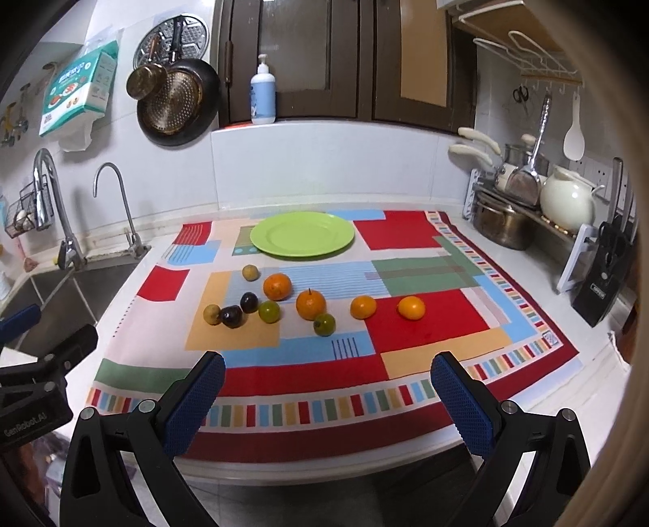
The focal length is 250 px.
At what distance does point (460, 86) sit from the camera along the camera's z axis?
0.51m

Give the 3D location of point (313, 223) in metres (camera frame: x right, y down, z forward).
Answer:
(-0.035, -0.129, 0.576)

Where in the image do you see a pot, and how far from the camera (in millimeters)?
(503, 227), 525 millimeters

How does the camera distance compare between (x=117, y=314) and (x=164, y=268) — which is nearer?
(x=117, y=314)

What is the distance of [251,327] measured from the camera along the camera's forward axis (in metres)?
0.31

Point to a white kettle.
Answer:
(568,203)

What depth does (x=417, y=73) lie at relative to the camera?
497mm

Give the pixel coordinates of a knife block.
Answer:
(600, 292)

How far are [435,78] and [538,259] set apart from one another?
600 mm

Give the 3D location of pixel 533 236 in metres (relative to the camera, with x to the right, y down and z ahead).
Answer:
(0.581, -0.121, 0.522)

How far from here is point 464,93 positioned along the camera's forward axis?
0.53m

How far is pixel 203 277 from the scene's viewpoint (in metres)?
0.41

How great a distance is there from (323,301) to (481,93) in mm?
795

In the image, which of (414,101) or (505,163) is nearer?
(505,163)

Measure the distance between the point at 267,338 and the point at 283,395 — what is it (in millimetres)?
85

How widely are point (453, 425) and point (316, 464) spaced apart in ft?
0.46

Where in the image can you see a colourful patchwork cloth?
(406, 365)

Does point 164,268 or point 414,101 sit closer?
point 164,268

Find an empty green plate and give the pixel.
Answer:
(302, 239)

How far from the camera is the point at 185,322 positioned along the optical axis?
0.31 meters

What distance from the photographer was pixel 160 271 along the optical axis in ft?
1.32

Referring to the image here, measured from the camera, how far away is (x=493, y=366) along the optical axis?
10.03 inches
